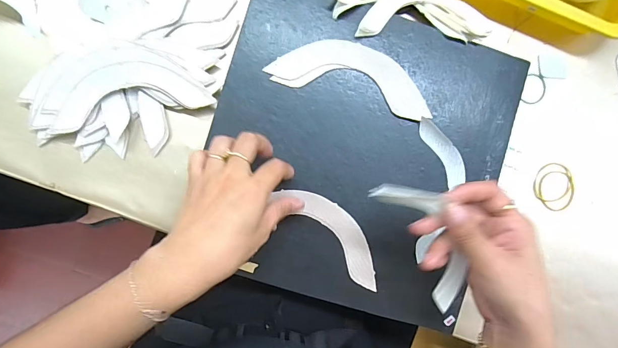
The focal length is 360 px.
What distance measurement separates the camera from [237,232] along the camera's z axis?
27.4cm

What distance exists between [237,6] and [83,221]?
86.7 cm

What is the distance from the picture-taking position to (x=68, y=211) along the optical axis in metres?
0.925

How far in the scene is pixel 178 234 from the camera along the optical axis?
0.920 feet

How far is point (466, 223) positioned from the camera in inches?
11.05

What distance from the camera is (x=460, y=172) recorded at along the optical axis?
0.379m

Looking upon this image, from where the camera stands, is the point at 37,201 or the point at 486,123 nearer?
the point at 486,123

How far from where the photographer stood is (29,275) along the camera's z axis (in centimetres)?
114.6

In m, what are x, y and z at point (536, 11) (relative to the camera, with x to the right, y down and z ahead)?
(0.248, -0.176, 0.398)

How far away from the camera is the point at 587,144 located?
0.416 meters

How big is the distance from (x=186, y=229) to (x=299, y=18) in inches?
9.31

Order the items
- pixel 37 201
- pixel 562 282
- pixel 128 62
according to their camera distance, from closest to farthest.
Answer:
1. pixel 128 62
2. pixel 562 282
3. pixel 37 201

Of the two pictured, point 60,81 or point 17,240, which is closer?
point 60,81

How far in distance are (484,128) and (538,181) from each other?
0.099 m

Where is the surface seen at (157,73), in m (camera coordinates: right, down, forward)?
(-0.151, -0.100, 0.370)

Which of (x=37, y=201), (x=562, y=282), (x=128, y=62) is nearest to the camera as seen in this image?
(x=128, y=62)

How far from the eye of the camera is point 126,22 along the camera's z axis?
0.386 meters

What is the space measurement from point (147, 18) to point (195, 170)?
0.188 metres

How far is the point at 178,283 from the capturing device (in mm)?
261

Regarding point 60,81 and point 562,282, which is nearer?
point 60,81

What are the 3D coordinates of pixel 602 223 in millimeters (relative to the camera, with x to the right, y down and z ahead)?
(340, 57, 412)

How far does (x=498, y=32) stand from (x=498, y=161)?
0.471 ft
